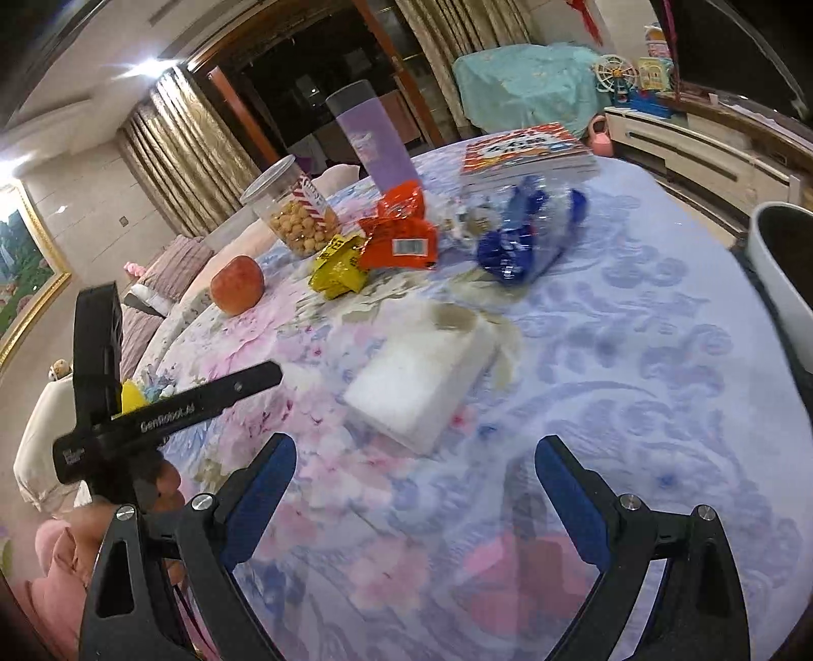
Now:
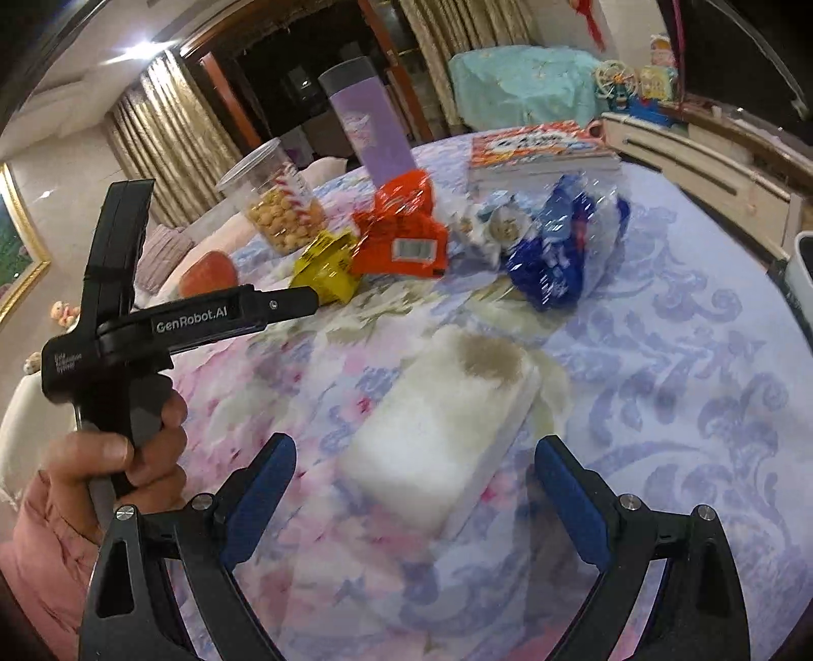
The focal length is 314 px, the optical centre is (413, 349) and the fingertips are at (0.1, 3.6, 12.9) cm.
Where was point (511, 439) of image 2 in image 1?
[473, 379]
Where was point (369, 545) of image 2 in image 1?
[368, 468]
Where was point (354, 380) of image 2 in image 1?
[363, 349]
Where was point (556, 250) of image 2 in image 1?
[511, 238]
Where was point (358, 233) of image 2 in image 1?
[364, 235]
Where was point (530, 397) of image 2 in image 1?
[486, 347]
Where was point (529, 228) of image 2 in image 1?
[499, 222]
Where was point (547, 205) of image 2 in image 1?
[511, 203]
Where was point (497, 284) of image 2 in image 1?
[474, 269]
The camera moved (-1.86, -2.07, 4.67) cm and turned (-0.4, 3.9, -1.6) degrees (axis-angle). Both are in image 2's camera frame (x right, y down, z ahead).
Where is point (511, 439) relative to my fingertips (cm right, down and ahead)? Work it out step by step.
In image 1: (473, 379)
Lens distortion: too large to triangulate
Estimated depth ≈ 11.1 cm
Right of the camera ≈ 3.7 cm
Down from the camera ≈ 3.4 cm
Offset = (right, down, depth) − fingertips = (3.7, 3.4, 11.1) − (0.1, 3.6, 12.9) = (3.6, -0.2, -1.8) cm
Between the fingers? maybe
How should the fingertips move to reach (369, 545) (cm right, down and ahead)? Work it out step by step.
In image 1: (368, 468)
Lens distortion: too large to triangulate
Estimated depth ≈ 11.5 cm
Right of the camera ≈ -1.9 cm
Down from the camera ≈ 8.4 cm
Offset = (right, down, depth) − fingertips = (-1.9, 8.4, 11.5) − (0.1, 3.6, 12.9) = (-2.0, 4.8, -1.4) cm
Between the fingers? no
